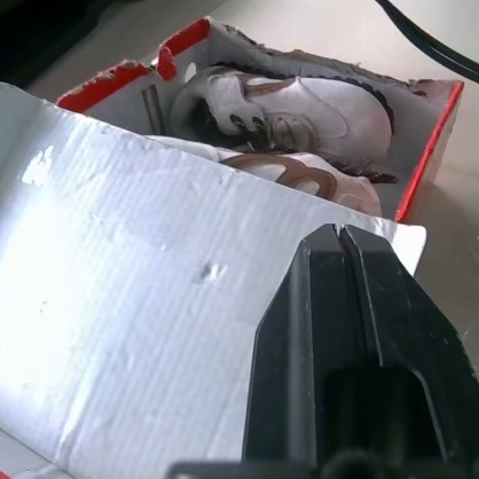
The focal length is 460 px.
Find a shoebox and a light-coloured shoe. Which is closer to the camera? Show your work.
Shoebox: at (111, 264), depth ≈ 17.6 cm
Light-coloured shoe: at (330, 119), depth ≈ 24.6 cm
Comparison: 17.6 < 24.6
Closer to the camera: shoebox
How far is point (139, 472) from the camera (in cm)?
15.7
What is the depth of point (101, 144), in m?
0.19
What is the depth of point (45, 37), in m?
0.38
